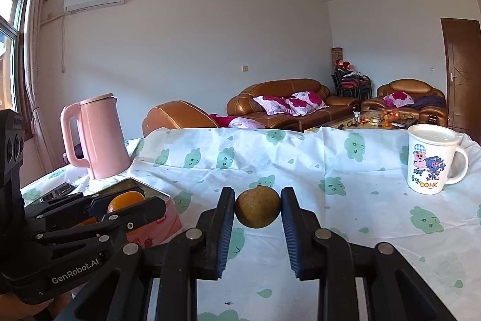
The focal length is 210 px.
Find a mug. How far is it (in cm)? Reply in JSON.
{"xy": [433, 148], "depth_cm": 23.0}
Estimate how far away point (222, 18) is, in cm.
270.8
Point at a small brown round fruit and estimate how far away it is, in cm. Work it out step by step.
Location: (257, 205)
Opposite edges: (236, 215), (280, 199)
Size in the image = √((280 − 236)² + (215 − 199)²) = 47 px
Actual size ≈ 2.6 cm
Distance = focal length × actual size ÷ size in the image = 210 × 2.6 ÷ 47 = 11.6 cm
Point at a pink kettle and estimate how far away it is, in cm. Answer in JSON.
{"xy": [105, 159], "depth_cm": 45.6}
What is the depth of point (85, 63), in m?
1.71
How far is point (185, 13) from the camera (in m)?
2.36
